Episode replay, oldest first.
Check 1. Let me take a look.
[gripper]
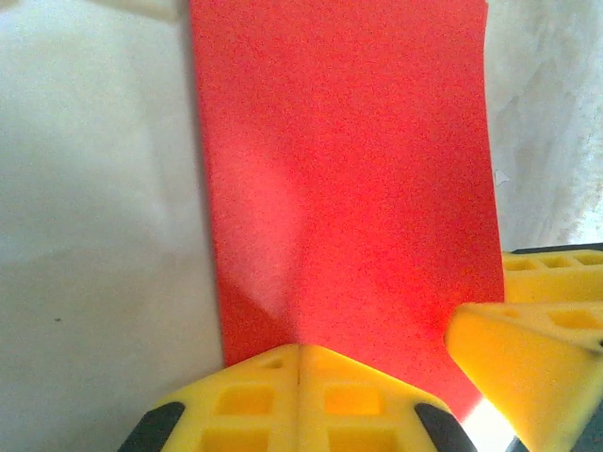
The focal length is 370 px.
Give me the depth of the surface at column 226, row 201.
It's about 6.9 centimetres away.
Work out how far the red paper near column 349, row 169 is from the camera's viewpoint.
Roughly 8.8 centimetres from the viewpoint.
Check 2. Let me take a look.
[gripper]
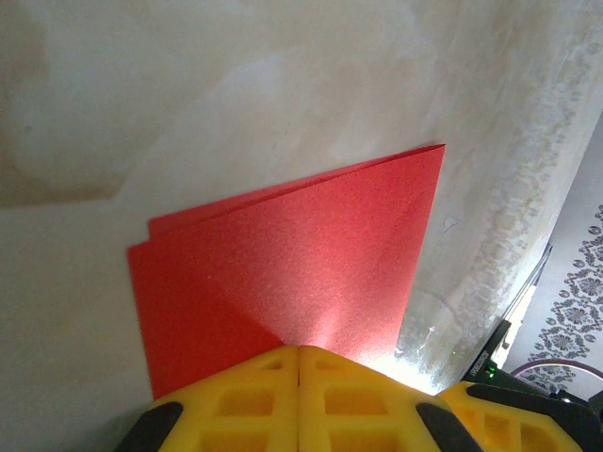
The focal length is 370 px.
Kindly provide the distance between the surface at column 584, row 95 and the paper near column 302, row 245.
Approximately 33.8 centimetres.
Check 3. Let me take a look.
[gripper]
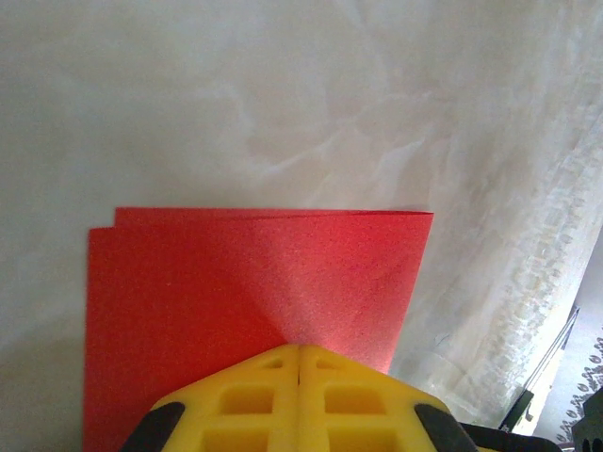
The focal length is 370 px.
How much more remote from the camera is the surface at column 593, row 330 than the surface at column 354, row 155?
The surface at column 593, row 330 sits 48.2 centimetres further back.
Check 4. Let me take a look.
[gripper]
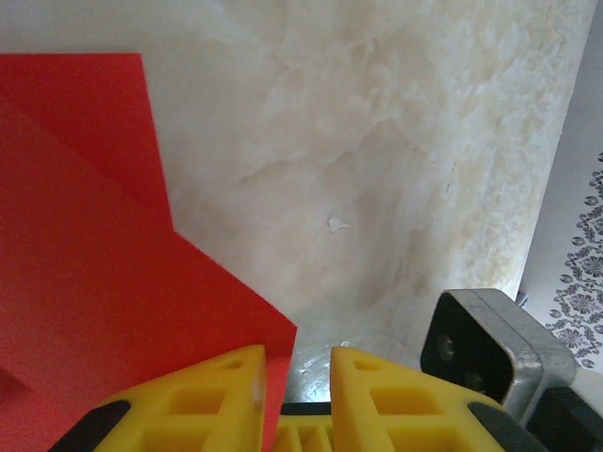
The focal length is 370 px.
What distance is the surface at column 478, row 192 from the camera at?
Roughly 28.2 centimetres from the viewpoint.
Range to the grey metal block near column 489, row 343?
I'd estimate 11.7 centimetres.
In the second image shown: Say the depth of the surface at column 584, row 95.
Close to 29.7 centimetres.
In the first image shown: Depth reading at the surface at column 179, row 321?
7.1 centimetres.
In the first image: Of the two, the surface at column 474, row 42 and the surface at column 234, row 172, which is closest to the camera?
The nearer one is the surface at column 234, row 172.
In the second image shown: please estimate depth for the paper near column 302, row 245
The camera is 7.9 centimetres from the paper near column 302, row 245.
